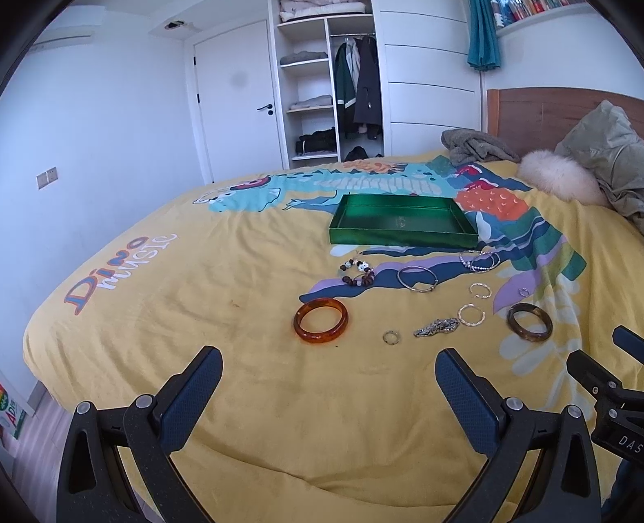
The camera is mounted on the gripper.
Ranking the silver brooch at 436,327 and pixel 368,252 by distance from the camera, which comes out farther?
pixel 368,252
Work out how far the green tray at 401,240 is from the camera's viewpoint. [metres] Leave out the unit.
0.470
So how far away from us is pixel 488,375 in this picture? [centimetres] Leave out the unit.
21.8
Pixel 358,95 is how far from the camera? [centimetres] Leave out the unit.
145.9
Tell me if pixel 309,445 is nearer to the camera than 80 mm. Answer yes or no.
no
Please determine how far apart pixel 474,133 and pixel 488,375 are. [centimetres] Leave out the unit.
101.5
